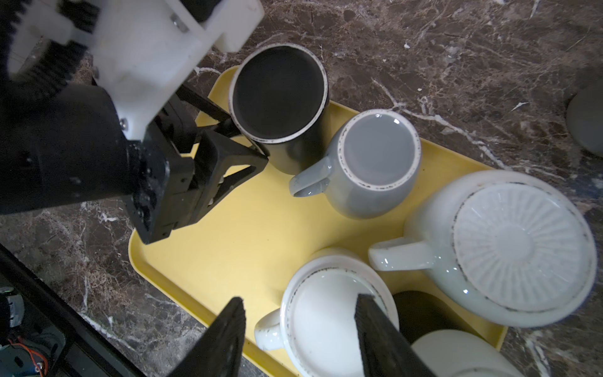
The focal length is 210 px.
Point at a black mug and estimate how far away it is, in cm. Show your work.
Pixel: (277, 95)
Endpoints: (229, 104), (325, 112)
Apparent span = √((325 − 229)² + (112 − 104)²) = 96 px
Actual span ≈ 7.6 cm
Distance = focal length × actual span / apparent span = 210 × 7.6 / 96 = 16.6 cm
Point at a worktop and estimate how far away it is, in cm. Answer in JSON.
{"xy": [457, 65], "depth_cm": 24.5}
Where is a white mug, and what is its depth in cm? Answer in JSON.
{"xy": [325, 325], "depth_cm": 14.4}
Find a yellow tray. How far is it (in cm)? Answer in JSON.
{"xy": [255, 234], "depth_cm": 24.3}
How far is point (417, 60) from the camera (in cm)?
25.3
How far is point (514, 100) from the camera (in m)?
0.229
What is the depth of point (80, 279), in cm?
27.1
